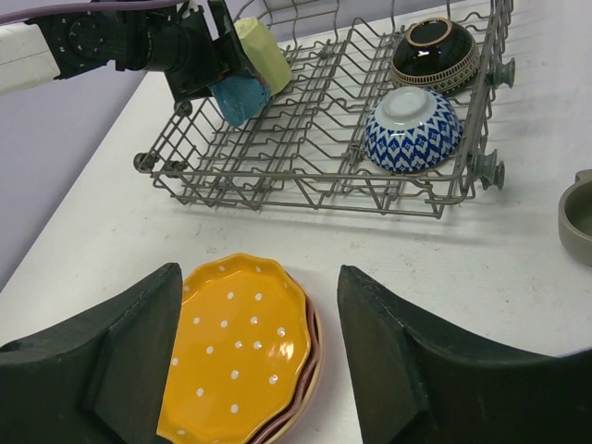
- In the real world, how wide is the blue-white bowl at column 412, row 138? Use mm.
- Looks like 105 millimeters.
